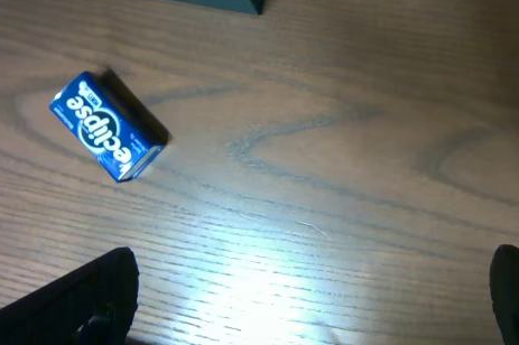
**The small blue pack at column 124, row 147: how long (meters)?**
0.078

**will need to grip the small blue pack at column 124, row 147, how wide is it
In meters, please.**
0.037

